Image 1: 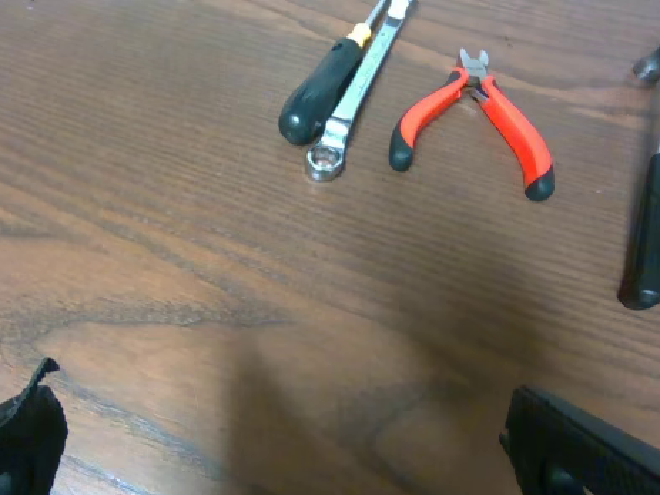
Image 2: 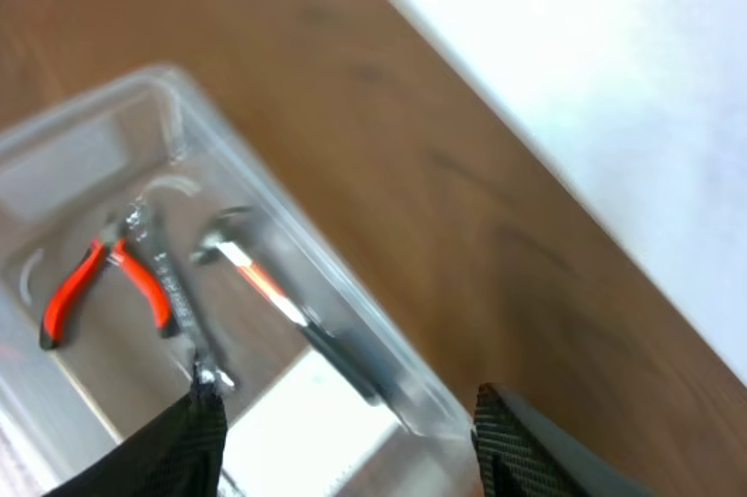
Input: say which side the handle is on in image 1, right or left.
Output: right
